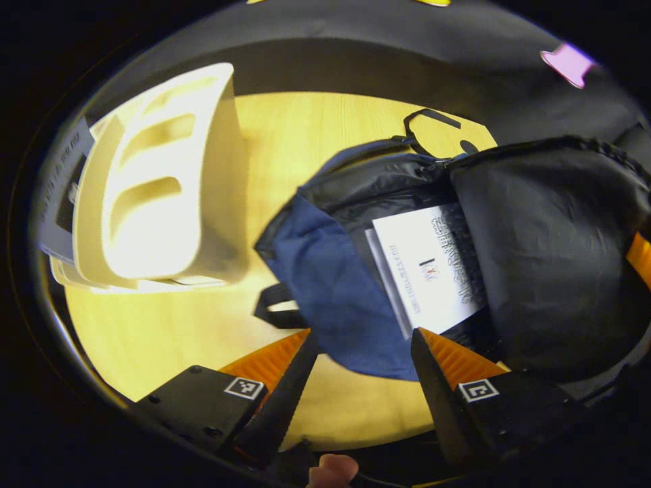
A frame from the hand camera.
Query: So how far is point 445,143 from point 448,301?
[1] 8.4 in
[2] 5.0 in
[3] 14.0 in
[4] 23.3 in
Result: [3] 14.0 in
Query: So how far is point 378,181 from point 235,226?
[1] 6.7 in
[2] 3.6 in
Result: [1] 6.7 in
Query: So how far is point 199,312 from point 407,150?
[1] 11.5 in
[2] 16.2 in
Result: [2] 16.2 in
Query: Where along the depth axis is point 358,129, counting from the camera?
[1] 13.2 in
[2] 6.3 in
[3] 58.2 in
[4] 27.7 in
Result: [1] 13.2 in
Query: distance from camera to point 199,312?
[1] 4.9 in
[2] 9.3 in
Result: [2] 9.3 in
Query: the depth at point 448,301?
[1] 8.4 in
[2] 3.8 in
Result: [1] 8.4 in
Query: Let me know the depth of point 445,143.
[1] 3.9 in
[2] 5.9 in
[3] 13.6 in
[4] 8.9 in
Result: [3] 13.6 in
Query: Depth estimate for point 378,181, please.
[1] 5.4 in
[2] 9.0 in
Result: [2] 9.0 in
